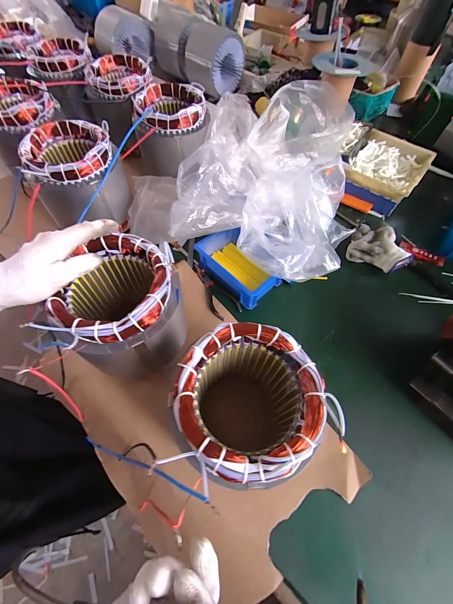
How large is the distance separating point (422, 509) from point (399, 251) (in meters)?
0.404

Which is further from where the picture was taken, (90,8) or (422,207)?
(90,8)

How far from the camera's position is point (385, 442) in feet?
1.220

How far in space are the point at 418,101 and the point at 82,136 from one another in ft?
2.971

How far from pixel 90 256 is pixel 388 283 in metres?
0.504

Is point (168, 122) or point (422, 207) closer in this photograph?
point (168, 122)

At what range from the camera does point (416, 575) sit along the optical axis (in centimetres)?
30.5

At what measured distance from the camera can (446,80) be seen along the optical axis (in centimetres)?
65.6

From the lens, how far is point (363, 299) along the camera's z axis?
48.8 centimetres

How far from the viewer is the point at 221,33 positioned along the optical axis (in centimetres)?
82.1

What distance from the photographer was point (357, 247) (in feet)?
1.687

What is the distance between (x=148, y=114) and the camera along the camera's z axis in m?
0.497

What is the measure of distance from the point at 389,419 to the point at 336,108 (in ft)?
1.881

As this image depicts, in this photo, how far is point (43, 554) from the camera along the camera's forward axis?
3.001ft

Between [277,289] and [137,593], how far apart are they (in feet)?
1.354

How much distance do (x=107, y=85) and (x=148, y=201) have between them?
287 mm

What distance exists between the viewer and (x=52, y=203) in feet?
1.470

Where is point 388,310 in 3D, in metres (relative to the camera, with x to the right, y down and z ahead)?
(0.288, 0.016, 0.476)

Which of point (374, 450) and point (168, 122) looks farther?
point (168, 122)

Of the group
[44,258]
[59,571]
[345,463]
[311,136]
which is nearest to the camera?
[44,258]

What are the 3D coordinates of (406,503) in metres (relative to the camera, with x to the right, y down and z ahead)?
(0.229, 0.257, 0.343)

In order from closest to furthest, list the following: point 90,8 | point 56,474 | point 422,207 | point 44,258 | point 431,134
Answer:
point 44,258 < point 56,474 < point 422,207 < point 431,134 < point 90,8

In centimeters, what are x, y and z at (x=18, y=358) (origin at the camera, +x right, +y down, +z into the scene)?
(-96.4, 26.0, 124.5)
